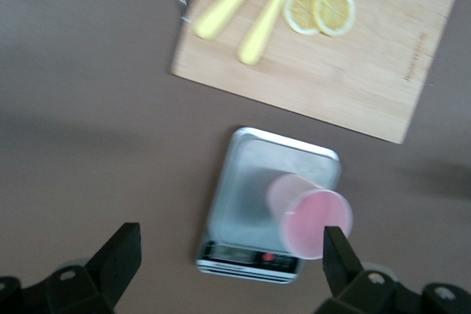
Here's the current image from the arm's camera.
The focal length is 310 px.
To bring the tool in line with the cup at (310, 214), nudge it right.
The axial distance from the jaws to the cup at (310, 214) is 14.6 cm.
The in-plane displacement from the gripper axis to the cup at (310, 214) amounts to 6.9 cm right and 4.1 cm down.
